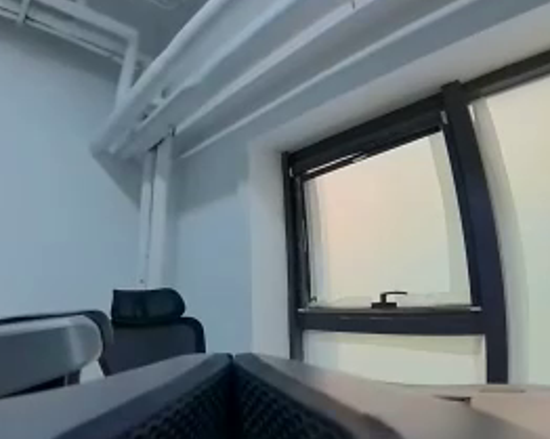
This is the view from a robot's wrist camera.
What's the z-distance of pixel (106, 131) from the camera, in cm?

176.3 cm

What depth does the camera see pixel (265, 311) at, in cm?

148.4 cm

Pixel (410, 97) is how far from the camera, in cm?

127.2 cm

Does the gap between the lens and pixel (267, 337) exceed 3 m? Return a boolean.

false

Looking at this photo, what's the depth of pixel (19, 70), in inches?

63.8 in

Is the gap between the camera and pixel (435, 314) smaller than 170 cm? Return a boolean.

true

